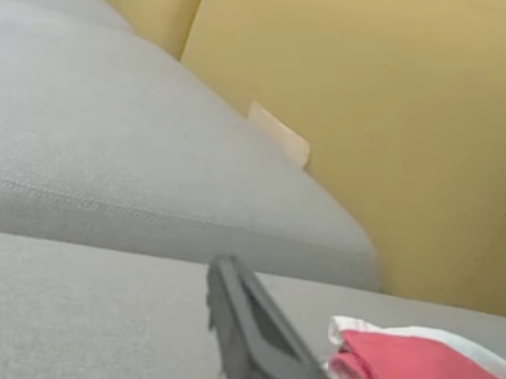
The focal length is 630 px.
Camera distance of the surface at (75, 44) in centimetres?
approximately 118.9cm
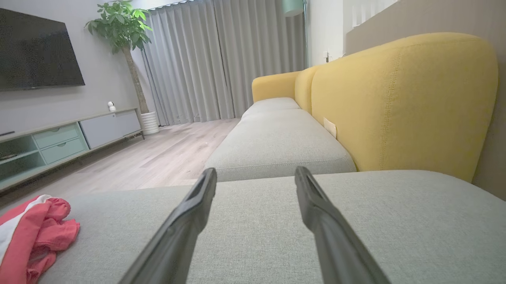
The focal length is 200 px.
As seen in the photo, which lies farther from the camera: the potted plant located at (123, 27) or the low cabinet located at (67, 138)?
the potted plant
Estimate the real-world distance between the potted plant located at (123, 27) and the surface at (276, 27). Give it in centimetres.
approximately 235.6cm
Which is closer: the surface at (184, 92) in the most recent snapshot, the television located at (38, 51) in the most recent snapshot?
the television located at (38, 51) in the most recent snapshot
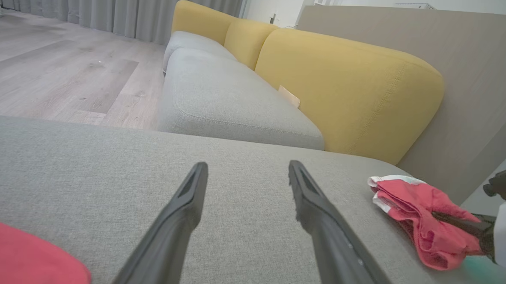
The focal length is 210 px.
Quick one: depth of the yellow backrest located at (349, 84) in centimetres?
approximately 77.1cm
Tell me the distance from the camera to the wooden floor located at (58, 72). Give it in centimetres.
approximately 127.6cm
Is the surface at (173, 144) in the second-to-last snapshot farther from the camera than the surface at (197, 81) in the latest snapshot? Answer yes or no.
yes
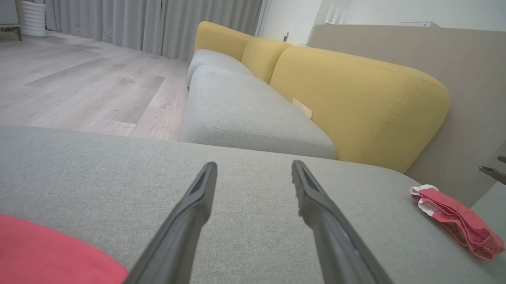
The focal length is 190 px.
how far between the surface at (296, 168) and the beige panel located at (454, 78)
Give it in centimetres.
approximately 101.7cm
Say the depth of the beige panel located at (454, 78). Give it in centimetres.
approximately 70.6cm
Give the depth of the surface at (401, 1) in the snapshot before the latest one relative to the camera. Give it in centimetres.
approximately 123.6cm
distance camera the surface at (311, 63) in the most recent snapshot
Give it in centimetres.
approximately 108.3cm
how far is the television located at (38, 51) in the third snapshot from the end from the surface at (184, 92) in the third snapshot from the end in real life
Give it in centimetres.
approximately 214.8cm
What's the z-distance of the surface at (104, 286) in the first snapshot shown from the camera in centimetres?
approximately 41.0cm
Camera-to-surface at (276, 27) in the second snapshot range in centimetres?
approximately 328.4cm
